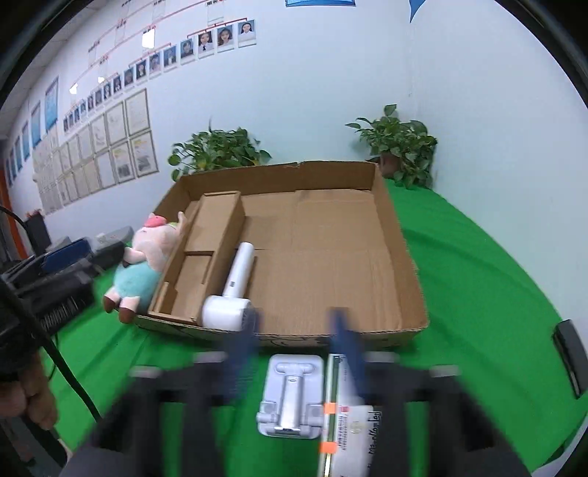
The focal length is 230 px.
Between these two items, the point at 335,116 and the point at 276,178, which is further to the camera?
the point at 335,116

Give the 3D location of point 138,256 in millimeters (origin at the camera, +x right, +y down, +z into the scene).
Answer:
(-229, 3, 282)

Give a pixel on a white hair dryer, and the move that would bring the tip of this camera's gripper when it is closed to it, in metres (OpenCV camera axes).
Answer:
(233, 290), offset (-0.085, 0.015, 0.184)

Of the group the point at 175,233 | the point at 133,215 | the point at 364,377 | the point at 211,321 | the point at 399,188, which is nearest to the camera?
the point at 364,377

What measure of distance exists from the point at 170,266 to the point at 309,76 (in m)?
1.23

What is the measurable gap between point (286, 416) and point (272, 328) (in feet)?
0.43

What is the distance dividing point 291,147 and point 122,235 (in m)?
1.41

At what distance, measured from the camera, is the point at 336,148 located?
118.2 cm

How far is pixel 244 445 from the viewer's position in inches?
6.81

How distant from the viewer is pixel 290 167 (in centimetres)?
45.0

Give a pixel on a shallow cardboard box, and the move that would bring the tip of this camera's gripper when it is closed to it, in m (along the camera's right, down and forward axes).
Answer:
[400,257], offset (0.153, -0.032, 0.166)

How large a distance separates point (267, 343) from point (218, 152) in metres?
1.01

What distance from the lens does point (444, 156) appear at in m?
0.73

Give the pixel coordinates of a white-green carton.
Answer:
(349, 422)

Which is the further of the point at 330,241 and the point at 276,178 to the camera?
the point at 276,178

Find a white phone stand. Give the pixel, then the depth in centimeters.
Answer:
(291, 393), 20.1 centimeters

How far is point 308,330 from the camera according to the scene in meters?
0.29

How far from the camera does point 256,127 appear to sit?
3.814ft

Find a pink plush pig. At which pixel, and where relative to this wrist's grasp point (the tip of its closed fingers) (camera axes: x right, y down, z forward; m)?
(144, 261), offset (-0.221, -0.026, 0.159)

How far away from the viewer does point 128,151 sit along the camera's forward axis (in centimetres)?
130.8

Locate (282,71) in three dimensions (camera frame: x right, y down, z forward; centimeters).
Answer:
(-5.1, -102.7, 96.4)

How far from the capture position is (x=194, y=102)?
3.594 feet
